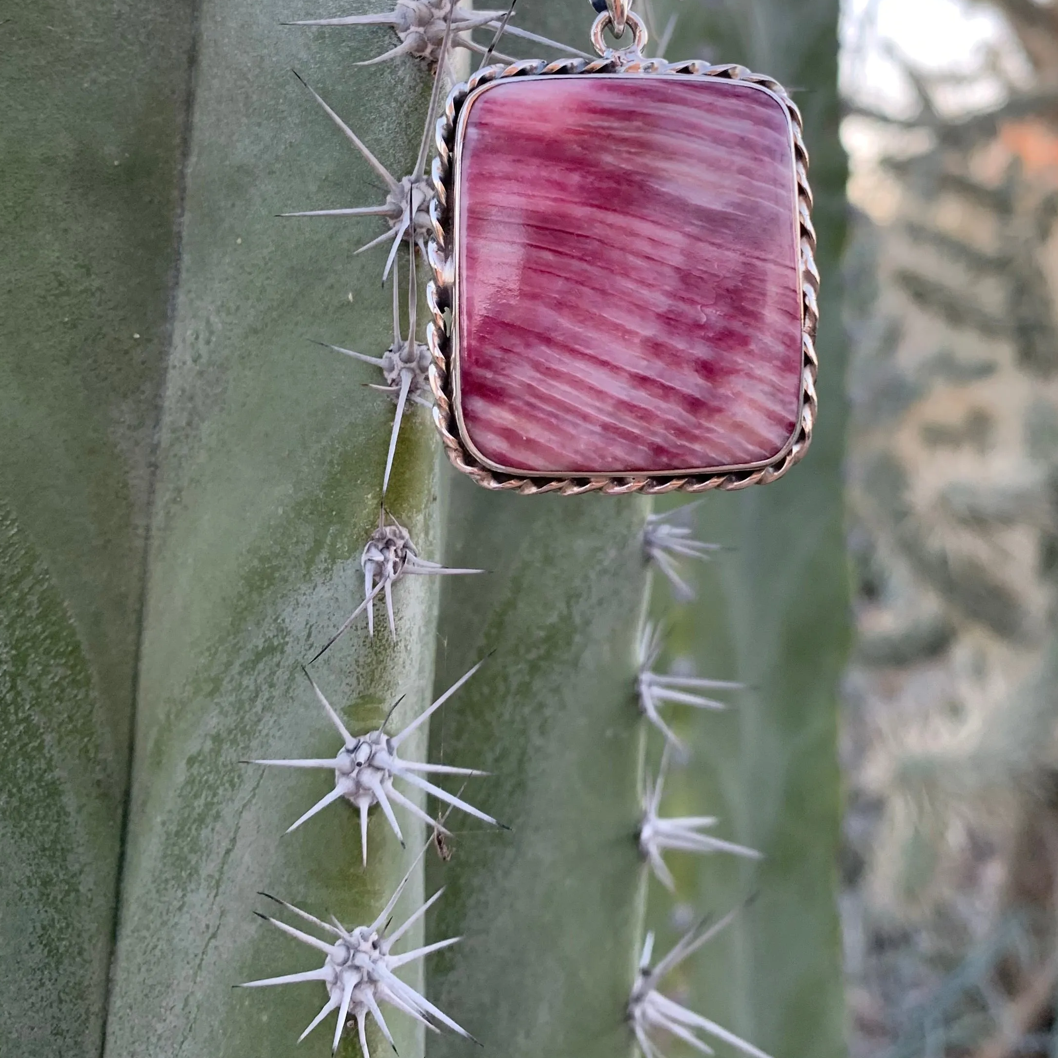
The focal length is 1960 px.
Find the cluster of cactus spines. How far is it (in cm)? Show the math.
Pixel: (362, 973)
Endpoints: (265, 918), (468, 1033)
Span in pixels = √((468 − 265)² + (1033 − 918)²) = 233 px
Real span ≈ 2.0 cm
Depth = focal length × real span / span in pixels = 1960 × 2.0 / 233 = 16.8 cm
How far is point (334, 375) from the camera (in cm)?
18.1
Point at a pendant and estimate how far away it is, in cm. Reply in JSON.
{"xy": [622, 265], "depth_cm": 19.0}
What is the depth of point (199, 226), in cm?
19.3
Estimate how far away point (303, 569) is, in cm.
17.8
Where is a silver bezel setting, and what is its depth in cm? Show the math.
Pixel: (449, 282)
Endpoints: (563, 57), (635, 492)
Span in pixels = √((635 − 563)² + (492 − 57)²) = 441 px
Real span ≈ 4.1 cm
Depth = focal length × real span / span in pixels = 1960 × 4.1 / 441 = 18.2 cm
